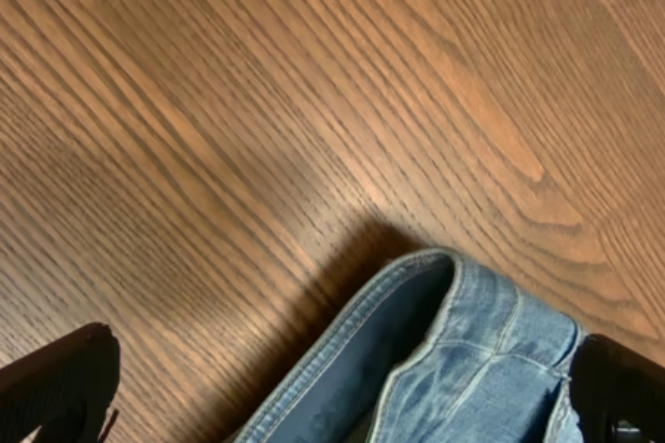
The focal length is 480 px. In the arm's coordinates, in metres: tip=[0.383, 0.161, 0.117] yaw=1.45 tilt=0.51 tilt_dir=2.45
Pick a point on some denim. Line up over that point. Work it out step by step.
Denim: pixel (432, 368)
Where the gripper would land: (263, 246)
Gap right in the picture: about 0.067 m
Gap up in the picture: about -0.048 m
Picture right, in the arm's axes = (cos(yaw), sin(yaw)) = (cos(1.45), sin(1.45)) = (0.121, 0.993)
Picture up, in the arm's axes = (-sin(yaw), cos(yaw)) = (-0.993, 0.121)
Move = gap right * picture right + gap up * picture up = 0.067 * (0.121, 0.993) + (-0.048) * (-0.993, 0.121) = (0.056, 0.061) m
Goal = tip + move = (0.383, 0.161) + (0.056, 0.061) = (0.439, 0.222) m
Distance to move = sqrt(0.056^2 + 0.061^2) = 0.083 m
Already lined up (within 0.02 m)? 0.083 >= 0.02, so no
